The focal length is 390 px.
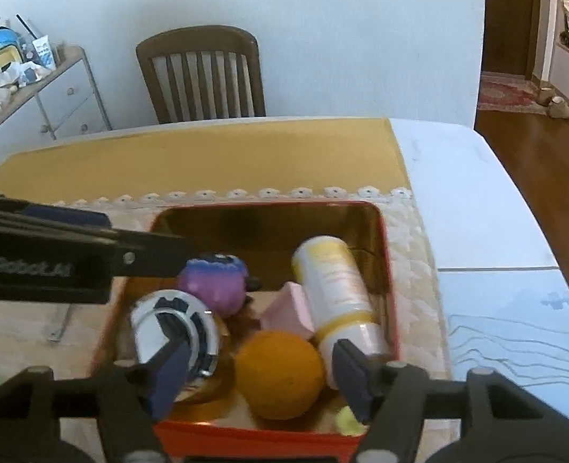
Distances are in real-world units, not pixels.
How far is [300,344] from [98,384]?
154 millimetres

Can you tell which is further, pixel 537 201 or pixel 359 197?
pixel 537 201

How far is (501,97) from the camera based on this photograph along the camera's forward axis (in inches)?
86.40

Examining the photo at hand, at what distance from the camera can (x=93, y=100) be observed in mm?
1177

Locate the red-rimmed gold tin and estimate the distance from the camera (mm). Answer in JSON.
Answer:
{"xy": [386, 286], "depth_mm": 245}

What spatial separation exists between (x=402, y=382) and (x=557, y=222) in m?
1.706

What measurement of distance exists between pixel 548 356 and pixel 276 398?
8.32 inches

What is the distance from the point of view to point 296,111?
4.073 ft

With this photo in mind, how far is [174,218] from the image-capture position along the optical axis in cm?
31.8

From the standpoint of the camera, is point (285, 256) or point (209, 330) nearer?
point (209, 330)

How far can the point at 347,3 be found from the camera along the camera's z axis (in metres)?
0.991

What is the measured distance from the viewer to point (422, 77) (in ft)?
3.688

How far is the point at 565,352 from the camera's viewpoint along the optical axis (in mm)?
242

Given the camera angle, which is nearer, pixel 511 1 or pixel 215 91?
pixel 215 91

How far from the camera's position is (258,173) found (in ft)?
1.459

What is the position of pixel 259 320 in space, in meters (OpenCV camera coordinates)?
(-0.018, 0.065, 0.285)

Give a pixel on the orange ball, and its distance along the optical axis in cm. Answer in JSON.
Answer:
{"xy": [279, 381], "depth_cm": 20.5}

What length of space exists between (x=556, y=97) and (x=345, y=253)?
2.578 meters

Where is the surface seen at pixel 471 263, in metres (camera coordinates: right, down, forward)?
(0.165, 0.026, 0.319)
